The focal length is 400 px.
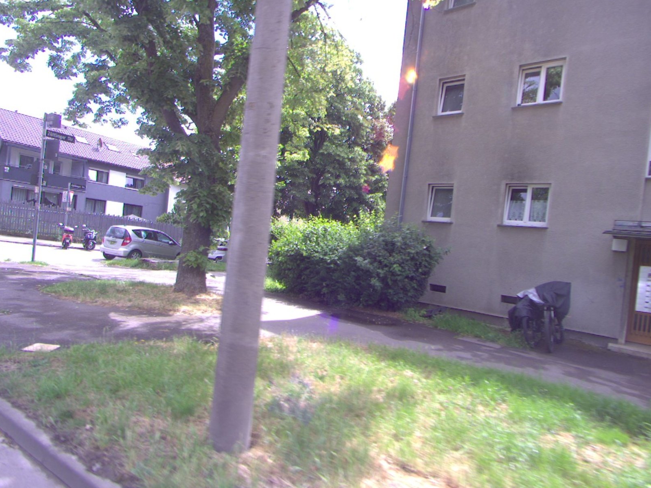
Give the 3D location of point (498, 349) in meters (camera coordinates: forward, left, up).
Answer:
(6.81, -3.01, -1.77)

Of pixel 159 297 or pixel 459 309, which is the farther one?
pixel 459 309

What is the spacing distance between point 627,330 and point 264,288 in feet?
28.1

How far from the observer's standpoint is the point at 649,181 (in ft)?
25.9

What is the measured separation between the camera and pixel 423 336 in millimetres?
7205

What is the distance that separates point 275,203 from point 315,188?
78.4ft

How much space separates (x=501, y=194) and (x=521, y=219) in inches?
29.9

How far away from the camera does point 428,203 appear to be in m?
10.9

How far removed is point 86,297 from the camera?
7.05 metres

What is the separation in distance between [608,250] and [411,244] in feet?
13.4

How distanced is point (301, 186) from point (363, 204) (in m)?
4.61

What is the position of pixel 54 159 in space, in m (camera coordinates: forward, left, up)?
(11.88, 7.72, 2.31)

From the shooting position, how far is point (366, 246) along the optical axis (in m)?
9.20

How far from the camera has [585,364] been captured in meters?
6.38

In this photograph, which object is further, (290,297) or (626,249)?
(290,297)

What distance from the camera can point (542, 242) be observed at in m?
8.96

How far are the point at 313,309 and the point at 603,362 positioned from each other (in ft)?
18.4

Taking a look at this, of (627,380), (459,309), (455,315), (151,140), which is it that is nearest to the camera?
(627,380)

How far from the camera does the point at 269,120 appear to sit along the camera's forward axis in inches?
100

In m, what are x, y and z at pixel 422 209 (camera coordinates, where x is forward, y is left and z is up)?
(10.93, -2.65, 0.91)

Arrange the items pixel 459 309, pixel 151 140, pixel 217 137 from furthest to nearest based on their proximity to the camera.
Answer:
pixel 459 309 > pixel 217 137 > pixel 151 140

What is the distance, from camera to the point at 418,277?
29.4 feet

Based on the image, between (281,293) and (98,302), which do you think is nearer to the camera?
(98,302)
